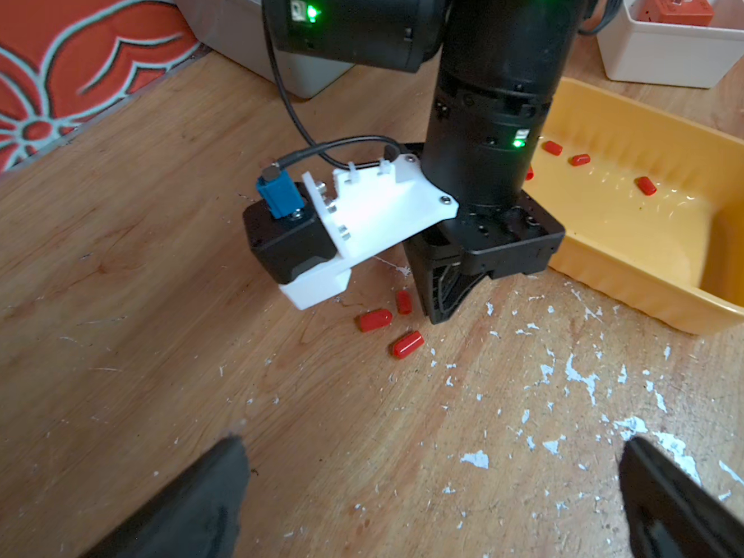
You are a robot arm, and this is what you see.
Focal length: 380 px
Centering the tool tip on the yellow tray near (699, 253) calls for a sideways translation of 24 centimeters to the right.
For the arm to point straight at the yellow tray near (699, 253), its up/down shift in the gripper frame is 7 centimeters down.
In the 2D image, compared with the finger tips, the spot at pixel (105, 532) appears lower.
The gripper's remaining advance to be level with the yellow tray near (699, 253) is 23 centimeters.
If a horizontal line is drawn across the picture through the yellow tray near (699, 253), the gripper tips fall below it.
